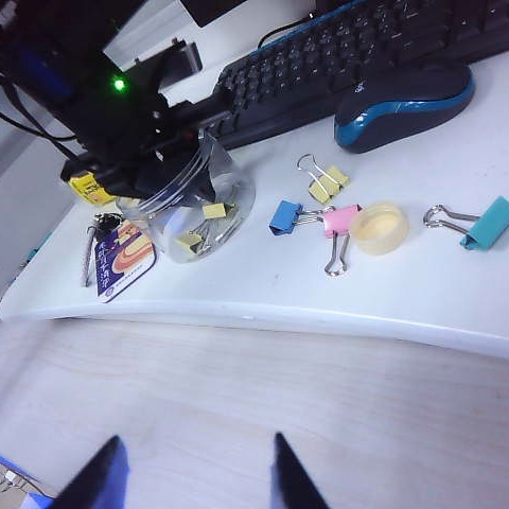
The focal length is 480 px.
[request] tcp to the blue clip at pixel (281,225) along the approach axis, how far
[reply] About 24 cm
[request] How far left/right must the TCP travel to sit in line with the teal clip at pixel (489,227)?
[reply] Right: 12 cm
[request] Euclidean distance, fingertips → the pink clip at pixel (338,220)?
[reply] About 23 cm
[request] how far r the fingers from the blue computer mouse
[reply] About 28 cm
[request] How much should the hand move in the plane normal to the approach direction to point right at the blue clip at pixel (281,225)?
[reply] Right: 3 cm, then down: 8 cm
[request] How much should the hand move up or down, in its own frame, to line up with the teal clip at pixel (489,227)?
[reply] Down: 3 cm
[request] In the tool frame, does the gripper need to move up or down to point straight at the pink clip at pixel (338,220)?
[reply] Down
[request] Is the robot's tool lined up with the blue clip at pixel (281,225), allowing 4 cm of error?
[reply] No
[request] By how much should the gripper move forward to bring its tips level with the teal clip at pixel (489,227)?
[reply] About 14 cm
